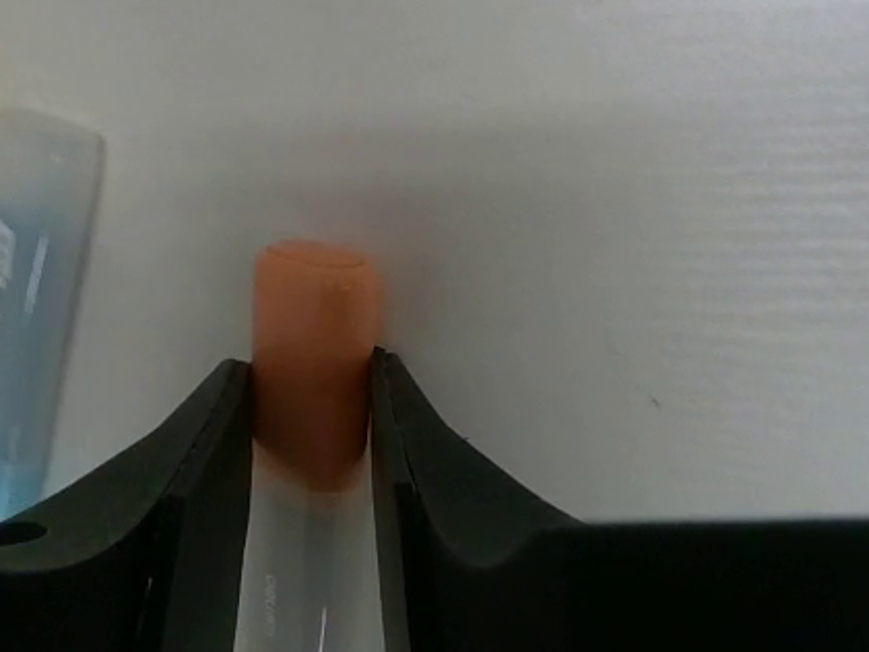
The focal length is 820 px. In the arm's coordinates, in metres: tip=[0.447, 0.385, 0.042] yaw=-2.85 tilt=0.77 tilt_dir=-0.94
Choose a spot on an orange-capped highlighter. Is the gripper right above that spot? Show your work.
Orange-capped highlighter: pixel (318, 308)
Spot straight below the gripper: (313, 373)
Offset right in the picture ≈ 0.005 m
Offset up in the picture ≈ 0.013 m
Picture right, in the arm's axes = (cos(yaw), sin(yaw)) = (cos(-2.85), sin(-2.85)) = (-0.958, -0.287)
Picture up, in the arm's axes = (-sin(yaw), cos(yaw)) = (0.287, -0.958)
Move = offset right * picture right + offset up * picture up = 0.005 * (-0.958, -0.287) + 0.013 * (0.287, -0.958) = (-0.001, -0.014) m
Goal = tip + move = (0.447, 0.385) + (-0.001, -0.014) = (0.446, 0.371) m
Distance to move = sqrt((-0.001)^2 + (-0.014)^2) = 0.014 m
Lined up (within 0.02 m)? 0.014 < 0.02, so yes
